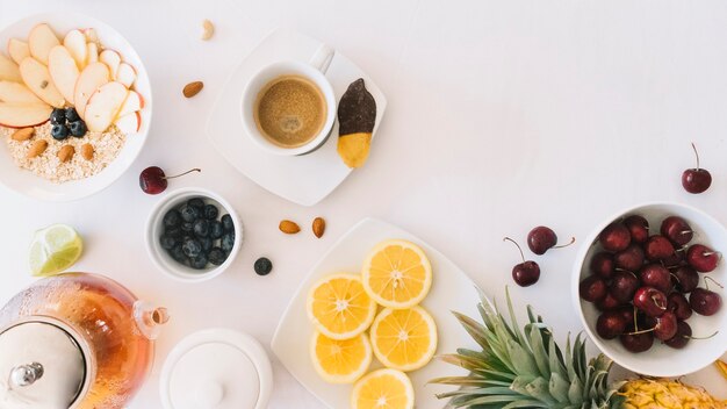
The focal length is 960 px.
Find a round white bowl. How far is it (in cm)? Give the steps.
Position in the image: (158, 230)
Endpoints: (173, 278), (202, 188)
Size in the image = sqrt((202 - 173)**2 + (278 - 188)**2) = 95 px
Physical size ~ 8.8 cm
Depth = focal length * physical size / size in the image = 960 * 8.8 / 95 = 88.9 cm
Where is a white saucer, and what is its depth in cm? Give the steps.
Position in the image: (272, 166)
Endpoints: (283, 196), (288, 31)
Size in the image = sqrt((288 - 283)**2 + (196 - 31)**2) = 165 px
Physical size ~ 15.9 cm
Depth = focal length * physical size / size in the image = 960 * 15.9 / 165 = 92.5 cm
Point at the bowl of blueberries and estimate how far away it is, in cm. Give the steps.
Position in the image: (193, 235)
Endpoints: (146, 238), (242, 231)
Size in the image = sqrt((242 - 146)**2 + (238 - 231)**2) = 96 px
Physical size ~ 9.1 cm
Depth = focal length * physical size / size in the image = 960 * 9.1 / 96 = 91.0 cm
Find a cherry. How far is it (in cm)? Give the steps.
Position in the image: (157, 179)
Endpoints: (139, 183), (200, 170)
Size in the image = sqrt((200 - 139)**2 + (183 - 170)**2) = 62 px
Physical size ~ 6.0 cm
Depth = focal length * physical size / size in the image = 960 * 6.0 / 62 = 92.9 cm
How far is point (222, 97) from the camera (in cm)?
92.7
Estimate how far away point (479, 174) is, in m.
0.94
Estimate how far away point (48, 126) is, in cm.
92.9
